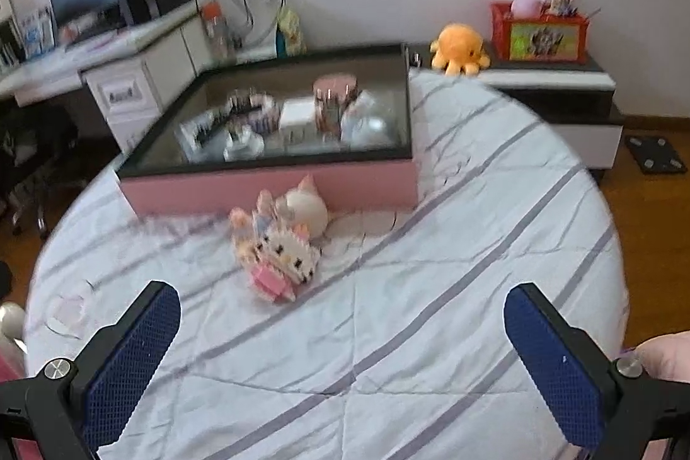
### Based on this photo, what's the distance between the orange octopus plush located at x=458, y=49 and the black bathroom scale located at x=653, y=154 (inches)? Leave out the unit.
39.4

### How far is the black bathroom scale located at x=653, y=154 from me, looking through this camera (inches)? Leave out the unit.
48.7

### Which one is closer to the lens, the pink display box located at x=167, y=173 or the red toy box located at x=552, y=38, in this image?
pink display box

